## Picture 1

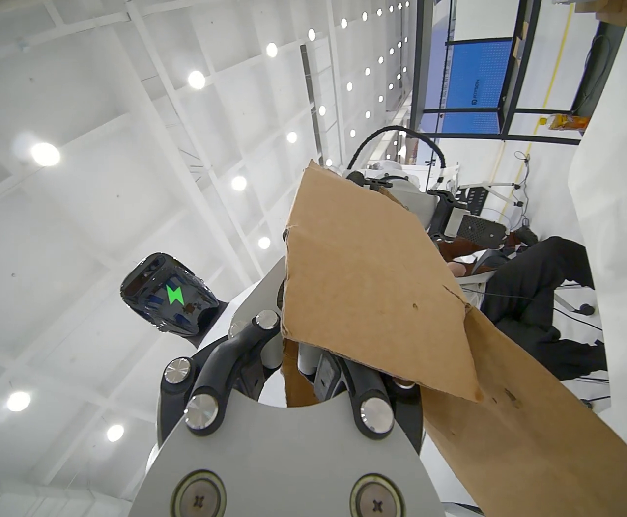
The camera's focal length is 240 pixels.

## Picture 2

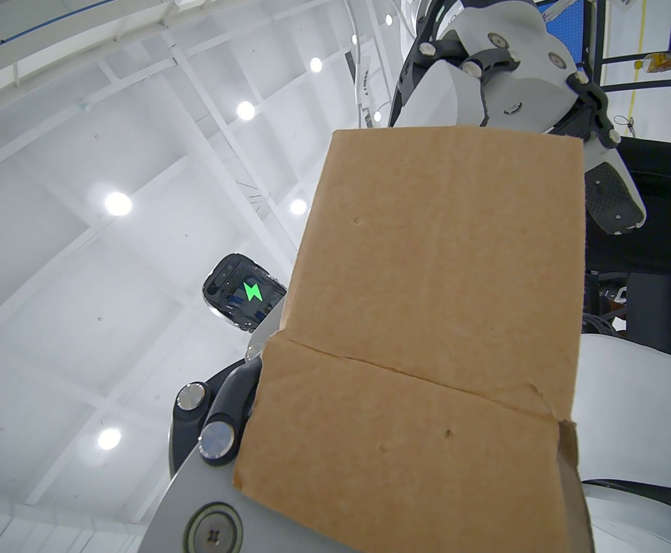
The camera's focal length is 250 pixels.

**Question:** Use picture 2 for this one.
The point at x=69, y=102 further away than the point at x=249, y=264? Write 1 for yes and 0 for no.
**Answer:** 1

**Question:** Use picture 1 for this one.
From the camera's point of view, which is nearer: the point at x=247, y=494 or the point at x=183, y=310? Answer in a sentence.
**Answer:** Of the point at x=247, y=494 and the point at x=183, y=310, the shallower in depth is the point at x=247, y=494.

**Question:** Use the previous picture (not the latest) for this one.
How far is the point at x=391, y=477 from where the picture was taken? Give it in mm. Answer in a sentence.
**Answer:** Seen from the camera, the point at x=391, y=477 lies at a depth of 64 millimetres.

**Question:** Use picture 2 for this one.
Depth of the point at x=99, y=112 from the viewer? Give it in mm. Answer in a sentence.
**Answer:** The range from the camera to the point at x=99, y=112 is 3175 millimetres.

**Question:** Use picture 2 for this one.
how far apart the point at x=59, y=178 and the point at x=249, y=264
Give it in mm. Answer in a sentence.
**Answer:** The estimated distance from the point at x=249, y=264 to the point at x=59, y=178 is 4051 millimetres.

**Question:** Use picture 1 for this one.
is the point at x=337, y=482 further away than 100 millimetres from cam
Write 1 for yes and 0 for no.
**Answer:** 0

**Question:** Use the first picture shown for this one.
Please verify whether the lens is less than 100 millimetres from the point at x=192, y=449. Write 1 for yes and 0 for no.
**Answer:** 1

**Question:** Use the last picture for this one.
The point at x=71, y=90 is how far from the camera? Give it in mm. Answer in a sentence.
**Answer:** Relative to the camera, the point at x=71, y=90 sits at a depth of 2979 millimetres.

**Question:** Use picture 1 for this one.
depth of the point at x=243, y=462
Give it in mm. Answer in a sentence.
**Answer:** From where the picture was taken, the point at x=243, y=462 is about 60 millimetres away.

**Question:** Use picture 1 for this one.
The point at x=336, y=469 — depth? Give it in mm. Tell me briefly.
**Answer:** The depth of the point at x=336, y=469 is 62 millimetres.

